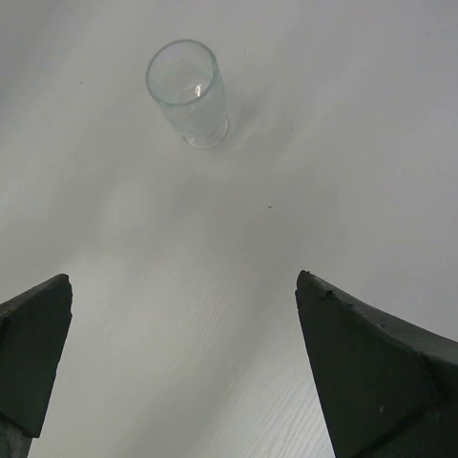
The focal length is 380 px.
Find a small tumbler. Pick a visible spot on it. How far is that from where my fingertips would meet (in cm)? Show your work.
Where the fingertips would meet: pixel (185, 283), depth: about 14.9 cm
Small tumbler: pixel (185, 83), depth: about 38.5 cm
Forward = object depth - fingertip depth = 38.5 - 14.9 = 23.6 cm
Right of the fingertips: about -0.6 cm
Down from the fingertips: about -17.4 cm
Distance = sqrt(forward^2 + right^2 + down^2) = sqrt(23.6^2 + (-0.6)^2 + (-17.4)^2) = 29.3 cm
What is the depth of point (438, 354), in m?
0.073
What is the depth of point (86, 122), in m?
0.481
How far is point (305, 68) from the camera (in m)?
0.430
